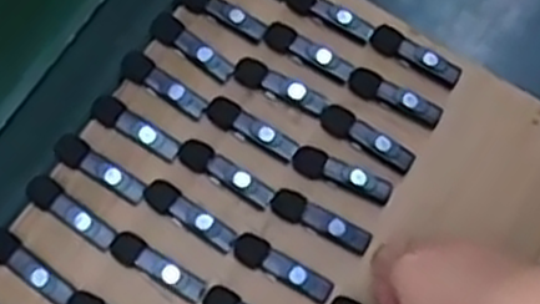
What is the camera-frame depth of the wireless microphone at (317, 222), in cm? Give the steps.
Opposite edges: (272, 196), (369, 244)
Physical span parallel to the image plane ≈ 6.8 cm
Span in the image = √((369 − 272)² + (244 − 196)²) = 108 px
Focal length ≈ 950 px
Distance from the camera = focal length × physical span / span in the image = 950 × 6.8 / 108 = 59.8 cm
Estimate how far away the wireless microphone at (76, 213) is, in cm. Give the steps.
Opposite edges: (30, 182), (112, 241)
Physical span parallel to the image plane ≈ 6.4 cm
Span in the image = √((112 − 30)² + (241 − 182)²) = 101 px
Distance from the camera = focal length × physical span / span in the image = 950 × 6.4 / 101 = 60.2 cm
